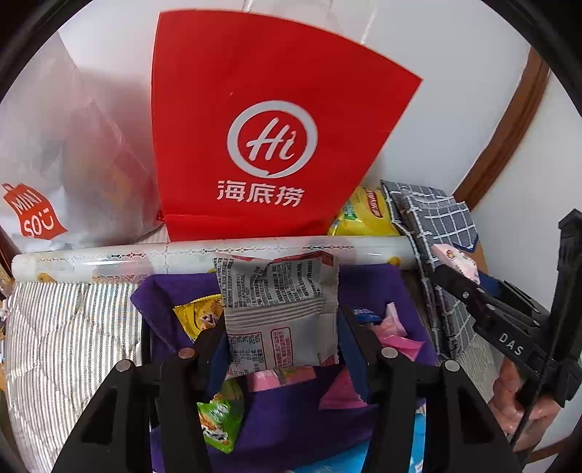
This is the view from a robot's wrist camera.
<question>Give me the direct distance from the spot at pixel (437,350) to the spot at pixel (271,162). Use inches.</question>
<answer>14.4 inches</answer>
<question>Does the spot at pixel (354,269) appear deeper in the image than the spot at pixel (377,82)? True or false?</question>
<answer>true</answer>
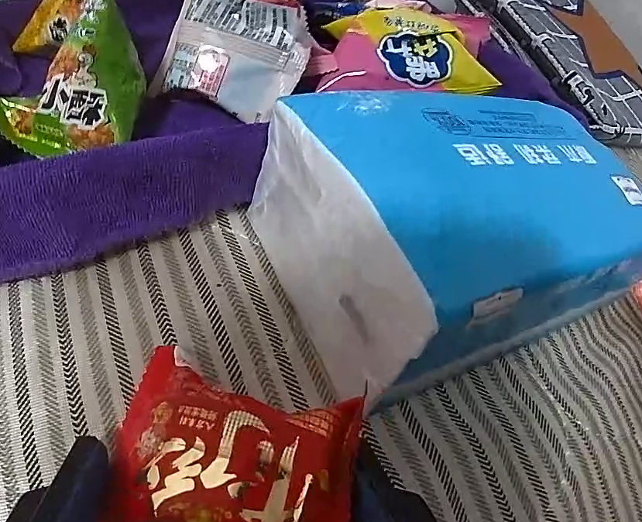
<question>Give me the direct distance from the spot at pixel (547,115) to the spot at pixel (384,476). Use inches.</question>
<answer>6.4 inches</answer>
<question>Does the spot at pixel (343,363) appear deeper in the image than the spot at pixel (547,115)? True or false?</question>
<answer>false</answer>
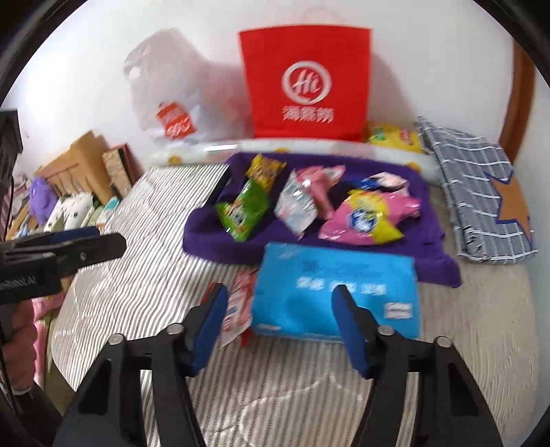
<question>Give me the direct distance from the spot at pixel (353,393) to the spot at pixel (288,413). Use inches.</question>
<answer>2.7 inches</answer>
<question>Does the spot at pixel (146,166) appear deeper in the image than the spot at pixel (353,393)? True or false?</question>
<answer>true</answer>
